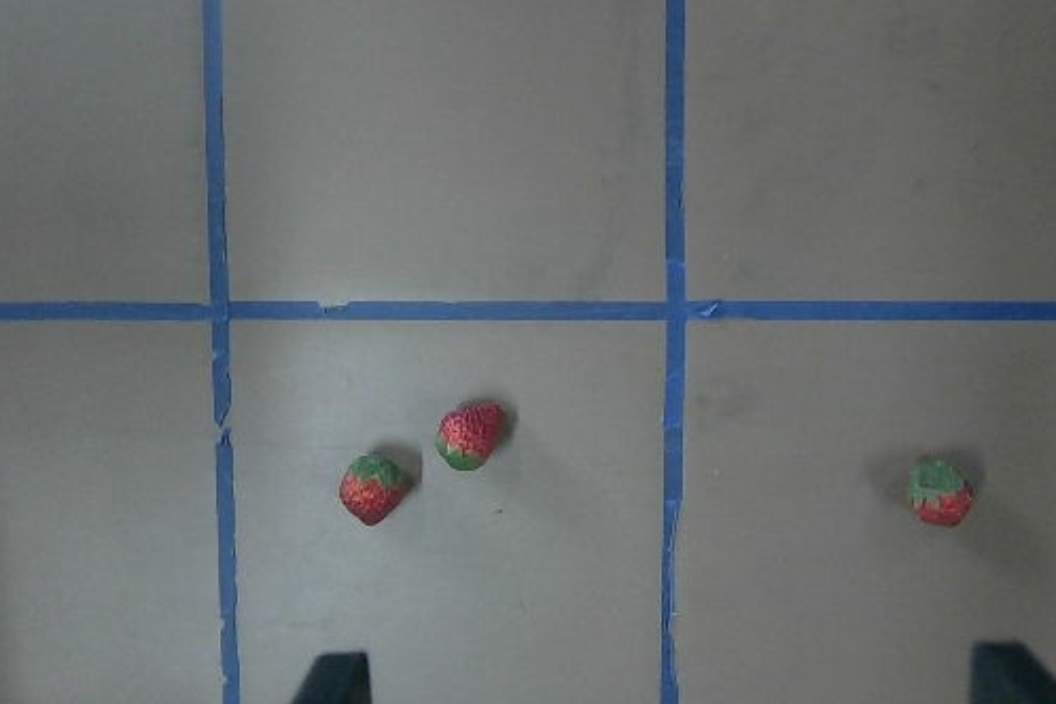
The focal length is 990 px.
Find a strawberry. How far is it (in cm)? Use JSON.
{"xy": [372, 488], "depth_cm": 50.3}
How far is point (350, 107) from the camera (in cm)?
51.6
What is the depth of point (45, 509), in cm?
54.2
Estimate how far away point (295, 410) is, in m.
0.53
